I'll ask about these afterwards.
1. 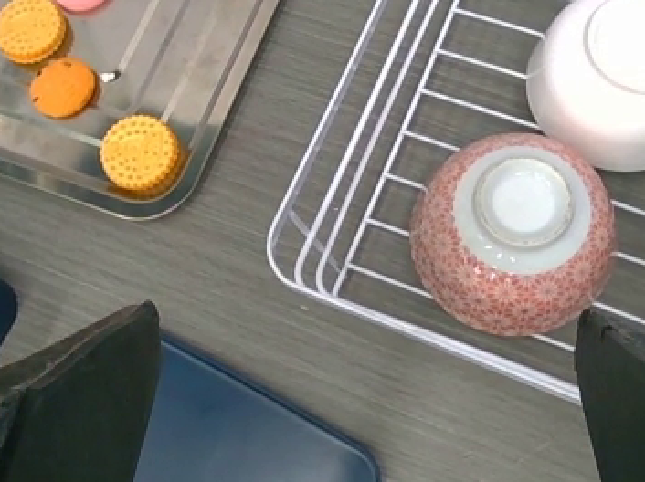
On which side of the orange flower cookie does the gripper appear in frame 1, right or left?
Right
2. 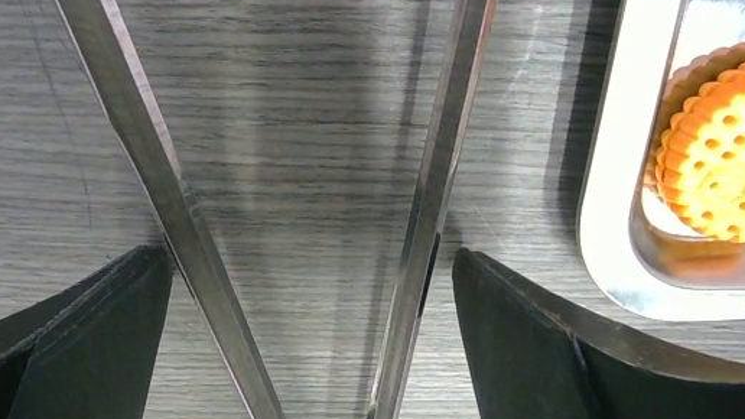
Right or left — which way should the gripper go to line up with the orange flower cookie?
Right
